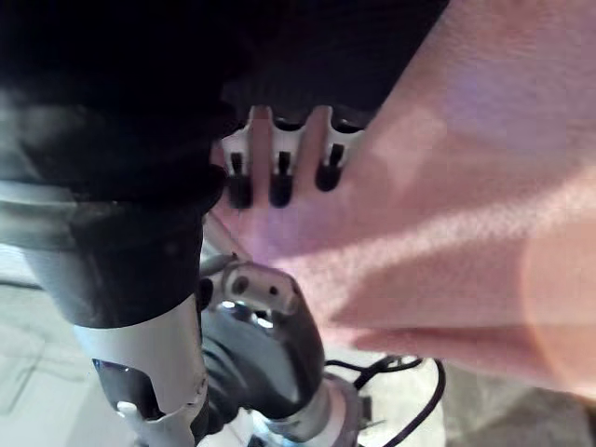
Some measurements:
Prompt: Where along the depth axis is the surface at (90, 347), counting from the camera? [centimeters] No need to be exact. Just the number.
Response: 7

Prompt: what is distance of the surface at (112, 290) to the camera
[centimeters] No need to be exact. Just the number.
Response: 7

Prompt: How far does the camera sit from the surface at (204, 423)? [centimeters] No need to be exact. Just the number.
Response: 10

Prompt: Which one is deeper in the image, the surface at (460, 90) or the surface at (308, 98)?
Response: surface at (460, 90)

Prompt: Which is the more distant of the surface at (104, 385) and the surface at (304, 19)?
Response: surface at (104, 385)

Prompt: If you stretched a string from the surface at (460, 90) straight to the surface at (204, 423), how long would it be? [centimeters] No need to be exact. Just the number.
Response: 16

